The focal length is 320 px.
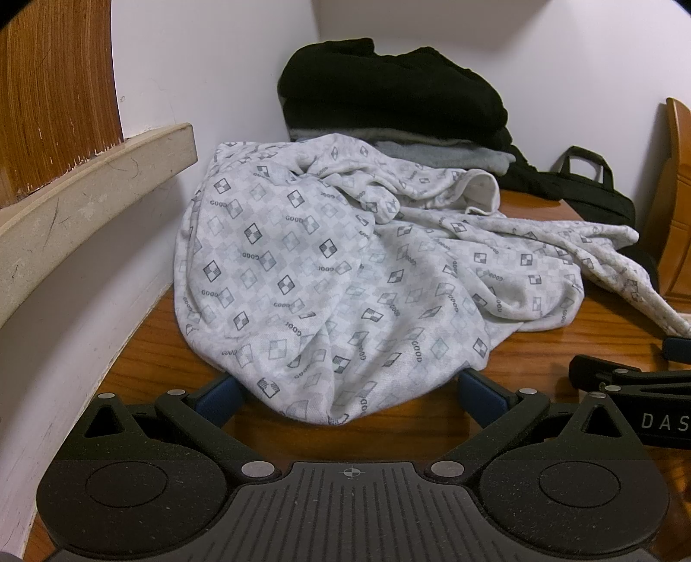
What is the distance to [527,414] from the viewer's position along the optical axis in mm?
78

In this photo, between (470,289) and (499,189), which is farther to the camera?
(499,189)

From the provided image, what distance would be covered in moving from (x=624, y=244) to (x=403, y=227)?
0.980 feet

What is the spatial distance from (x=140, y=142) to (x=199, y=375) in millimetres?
120

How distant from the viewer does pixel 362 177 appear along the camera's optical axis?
0.222 meters

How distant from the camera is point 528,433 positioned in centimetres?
7.4

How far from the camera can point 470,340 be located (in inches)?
5.71

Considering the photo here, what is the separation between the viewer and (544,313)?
0.172m

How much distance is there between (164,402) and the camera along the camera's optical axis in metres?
0.086

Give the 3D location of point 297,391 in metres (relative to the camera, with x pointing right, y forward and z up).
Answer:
(-0.023, 0.126, -0.038)

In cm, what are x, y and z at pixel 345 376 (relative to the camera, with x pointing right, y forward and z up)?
(-0.3, 13.8, -3.5)

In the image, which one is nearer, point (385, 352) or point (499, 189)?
point (385, 352)

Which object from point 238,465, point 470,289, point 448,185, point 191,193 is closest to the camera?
point 238,465

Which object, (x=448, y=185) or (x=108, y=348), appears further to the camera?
(x=448, y=185)

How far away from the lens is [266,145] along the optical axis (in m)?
0.226

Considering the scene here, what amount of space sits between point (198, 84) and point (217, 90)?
1.26 inches

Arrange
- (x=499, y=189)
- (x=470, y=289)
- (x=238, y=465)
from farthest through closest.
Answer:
(x=499, y=189), (x=470, y=289), (x=238, y=465)

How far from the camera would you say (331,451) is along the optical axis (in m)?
0.124

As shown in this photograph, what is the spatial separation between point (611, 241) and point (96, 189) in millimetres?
440

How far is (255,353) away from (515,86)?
743mm

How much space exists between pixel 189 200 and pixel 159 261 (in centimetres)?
5.6

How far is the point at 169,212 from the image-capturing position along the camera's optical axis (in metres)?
0.194

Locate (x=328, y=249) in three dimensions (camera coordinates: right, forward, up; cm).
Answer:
(-1.4, 18.3, 2.7)
